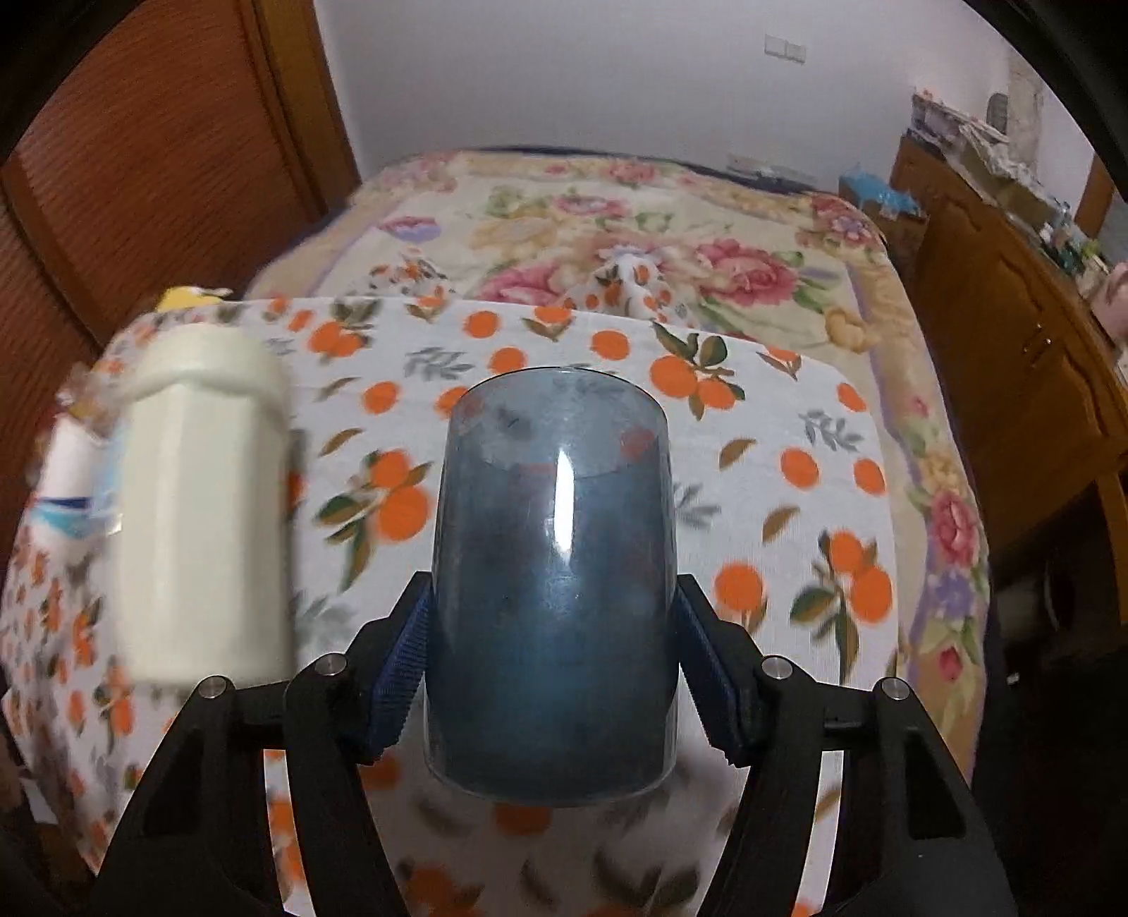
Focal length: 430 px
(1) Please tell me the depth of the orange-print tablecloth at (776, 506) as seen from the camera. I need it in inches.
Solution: ~6.6 inches
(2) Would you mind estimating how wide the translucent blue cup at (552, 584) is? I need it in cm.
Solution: ~5.8 centimeters
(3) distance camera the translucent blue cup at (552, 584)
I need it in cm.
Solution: ~8.7 centimeters
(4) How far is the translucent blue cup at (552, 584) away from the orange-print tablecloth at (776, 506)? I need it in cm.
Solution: ~12.5 centimeters
